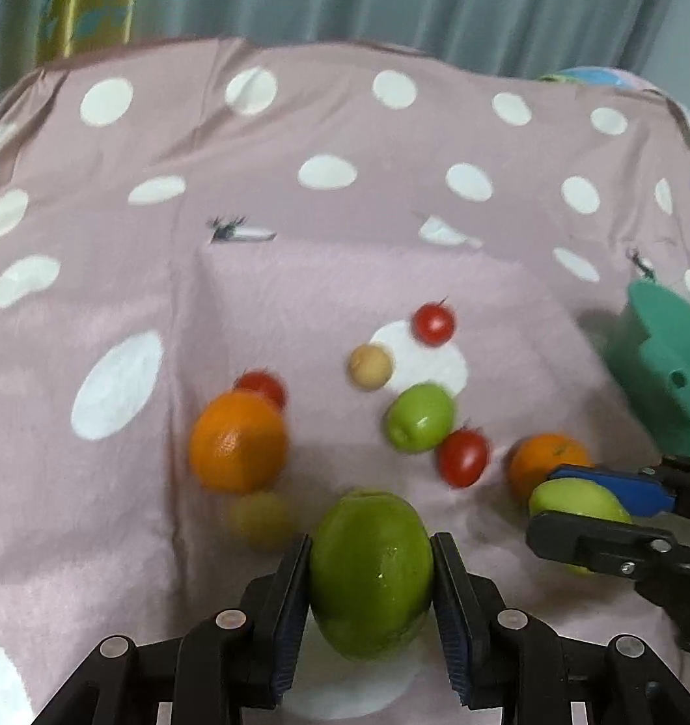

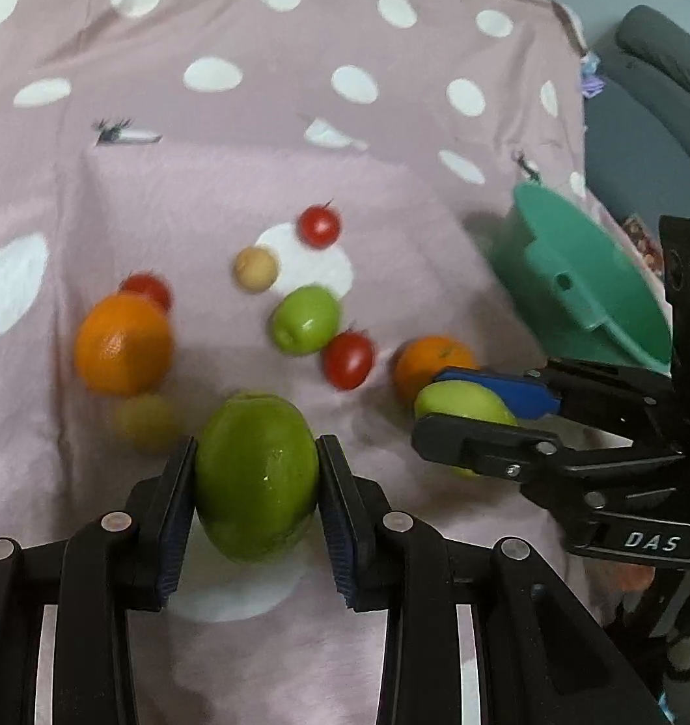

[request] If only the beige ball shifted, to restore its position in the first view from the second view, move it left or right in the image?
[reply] right
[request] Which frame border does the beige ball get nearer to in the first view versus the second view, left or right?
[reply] right
